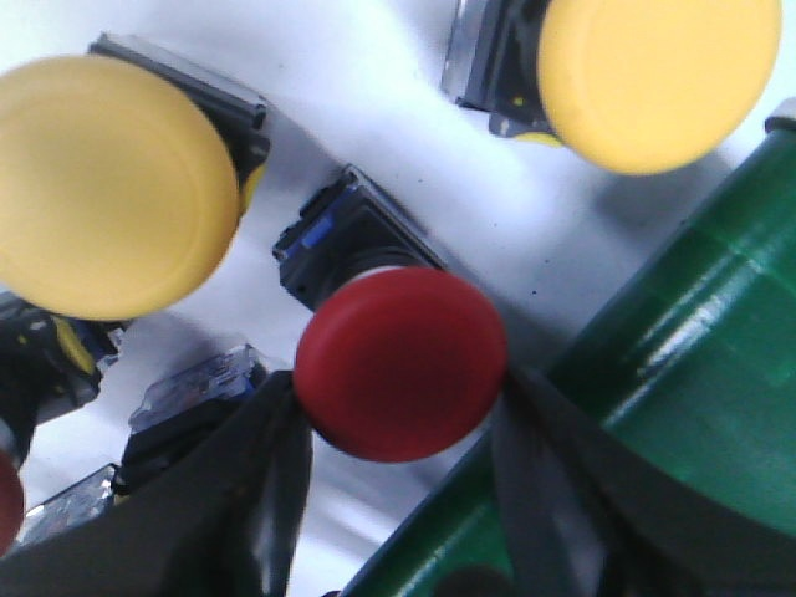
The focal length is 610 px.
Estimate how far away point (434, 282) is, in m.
0.105
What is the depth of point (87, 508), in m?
0.190
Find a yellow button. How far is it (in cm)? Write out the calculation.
Location: (648, 81)
Edge pixels: (540, 87), (763, 87)
Apparent size = 763 - 540 = 223 px
Actual size: about 3.6 cm
Distance from the camera = focal length * actual size / apparent size = 610 * 3.6 / 223 = 9.8 cm
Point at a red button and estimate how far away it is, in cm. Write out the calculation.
Location: (402, 357)
Edge pixels: (296, 364), (505, 364)
Apparent size = 505 - 296 = 209 px
Actual size: about 3.8 cm
Distance from the camera = focal length * actual size / apparent size = 610 * 3.8 / 209 = 11.1 cm
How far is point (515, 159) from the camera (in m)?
0.174
